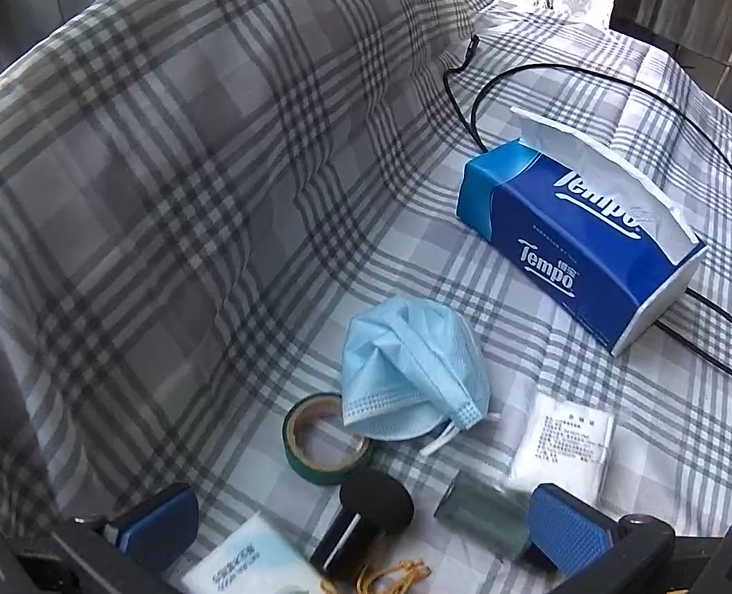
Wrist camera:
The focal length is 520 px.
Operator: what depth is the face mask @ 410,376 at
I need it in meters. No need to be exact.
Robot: 0.26 m
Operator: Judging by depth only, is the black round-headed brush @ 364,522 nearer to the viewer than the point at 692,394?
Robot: yes
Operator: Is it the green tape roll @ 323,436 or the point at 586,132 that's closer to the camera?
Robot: the green tape roll @ 323,436
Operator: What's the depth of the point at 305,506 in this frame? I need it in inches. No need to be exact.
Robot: 10 in
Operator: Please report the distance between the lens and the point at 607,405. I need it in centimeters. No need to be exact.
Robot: 29 cm
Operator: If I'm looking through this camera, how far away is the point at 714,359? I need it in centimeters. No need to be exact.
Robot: 31 cm
